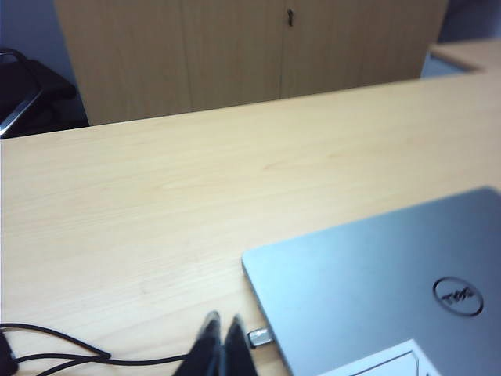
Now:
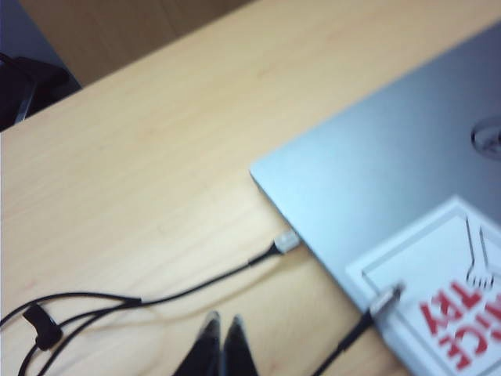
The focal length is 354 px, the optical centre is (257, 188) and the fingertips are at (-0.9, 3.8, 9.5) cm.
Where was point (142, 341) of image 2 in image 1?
out of view
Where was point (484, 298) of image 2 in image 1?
out of view
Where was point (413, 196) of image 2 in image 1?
[378, 327]
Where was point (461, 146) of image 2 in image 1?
[425, 293]
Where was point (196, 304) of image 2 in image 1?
[159, 374]
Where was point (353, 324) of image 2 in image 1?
out of view
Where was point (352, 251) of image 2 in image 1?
[318, 363]
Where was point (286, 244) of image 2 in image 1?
[260, 340]
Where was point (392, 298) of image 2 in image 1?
out of view
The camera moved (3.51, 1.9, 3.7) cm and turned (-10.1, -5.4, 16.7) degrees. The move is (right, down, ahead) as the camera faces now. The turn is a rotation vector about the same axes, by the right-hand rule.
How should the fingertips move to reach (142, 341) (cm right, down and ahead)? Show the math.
Same point in image 1: out of view, so can't triangulate
Depth by eye ≈ 26.0 cm
Right of the camera = (x - centre x) × depth / focal length = (142 - 257) × 26.0 / 354 = -8.4 cm
Down from the camera = (y - centre y) × depth / focal length = (341 - 188) × 26.0 / 354 = 11.2 cm
Offset = (right, down, depth) - fingertips = (-8.4, 11.2, 26.0) - (-0.9, 3.8, 9.5) = (-7.5, 7.4, 16.5) cm
Between the fingers? no
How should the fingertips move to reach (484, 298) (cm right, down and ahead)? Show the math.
Same point in image 1: out of view, so can't triangulate
Depth by eye ≈ 19.3 cm
Right of the camera = (x - centre x) × depth / focal length = (484 - 257) × 19.3 / 354 = 12.4 cm
Down from the camera = (y - centre y) × depth / focal length = (298 - 188) × 19.3 / 354 = 6.0 cm
Offset = (right, down, depth) - fingertips = (12.4, 6.0, 19.3) - (-0.9, 3.8, 9.5) = (13.3, 2.2, 9.8) cm
Between the fingers? no
